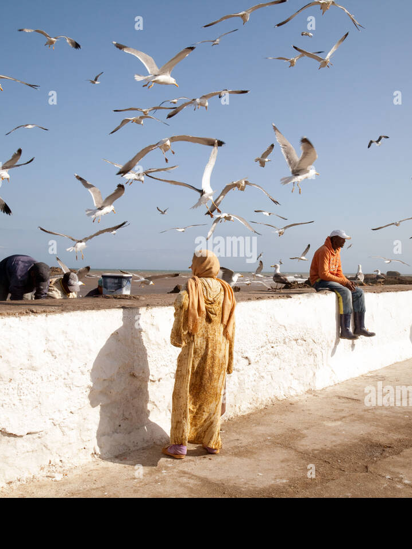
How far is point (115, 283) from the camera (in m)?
5.793
